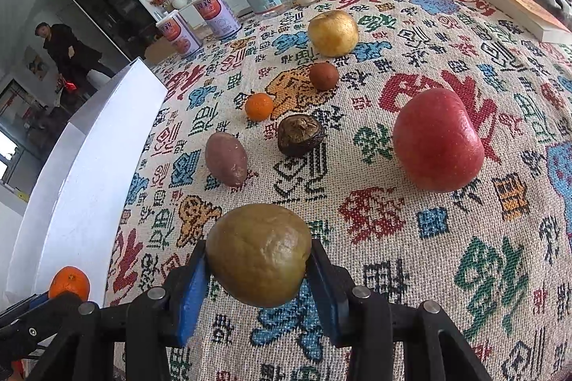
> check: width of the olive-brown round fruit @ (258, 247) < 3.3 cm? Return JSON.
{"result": false}
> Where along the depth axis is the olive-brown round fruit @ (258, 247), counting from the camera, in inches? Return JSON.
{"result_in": 3.8}
